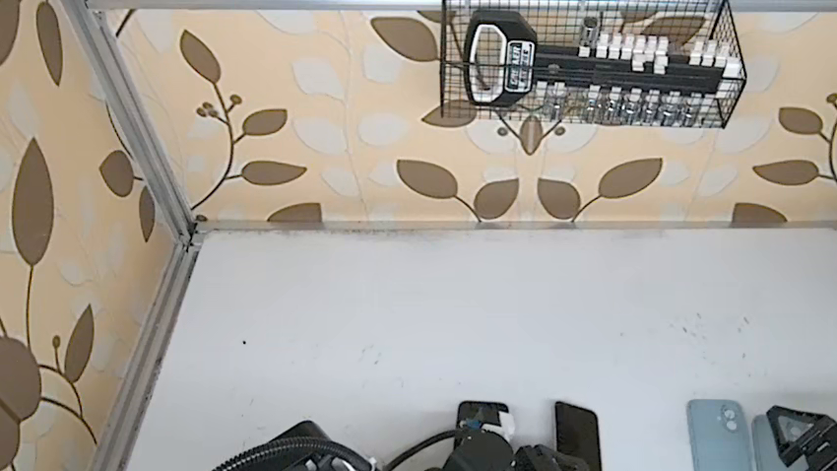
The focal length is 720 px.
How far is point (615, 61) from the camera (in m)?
0.842
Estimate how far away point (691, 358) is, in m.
1.068
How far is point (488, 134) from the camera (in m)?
1.126
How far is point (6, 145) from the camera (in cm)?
83.6
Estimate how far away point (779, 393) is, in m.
1.032
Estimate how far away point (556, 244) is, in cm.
120.7
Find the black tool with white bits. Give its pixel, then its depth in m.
(611, 74), 0.840 m
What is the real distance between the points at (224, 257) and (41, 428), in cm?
41.0
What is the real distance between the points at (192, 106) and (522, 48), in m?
0.545
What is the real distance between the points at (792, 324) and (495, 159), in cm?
52.3
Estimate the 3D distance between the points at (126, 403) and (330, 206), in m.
0.441
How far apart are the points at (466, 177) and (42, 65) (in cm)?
59.8
